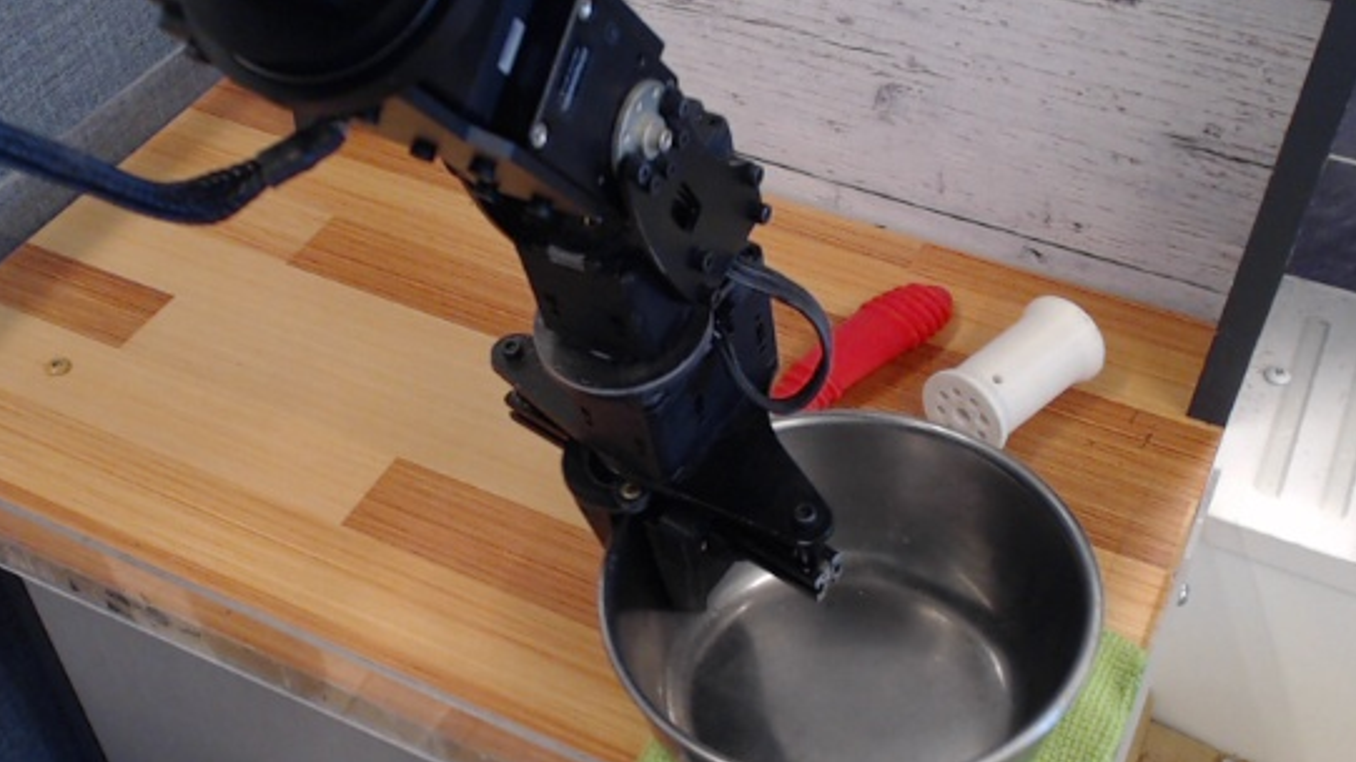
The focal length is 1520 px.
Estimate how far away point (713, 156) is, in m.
0.30
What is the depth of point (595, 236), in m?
0.30
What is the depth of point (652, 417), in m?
0.34
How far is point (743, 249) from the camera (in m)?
0.32
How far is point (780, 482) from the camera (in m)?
0.35
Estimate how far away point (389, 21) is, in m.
0.20
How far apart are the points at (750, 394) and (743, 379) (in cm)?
0.8
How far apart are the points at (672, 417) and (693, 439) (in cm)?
1.5
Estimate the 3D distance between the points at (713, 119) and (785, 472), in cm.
8.7
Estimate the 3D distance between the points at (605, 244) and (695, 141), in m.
0.03
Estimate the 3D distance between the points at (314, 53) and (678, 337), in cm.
13.8
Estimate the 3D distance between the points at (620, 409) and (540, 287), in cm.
3.9
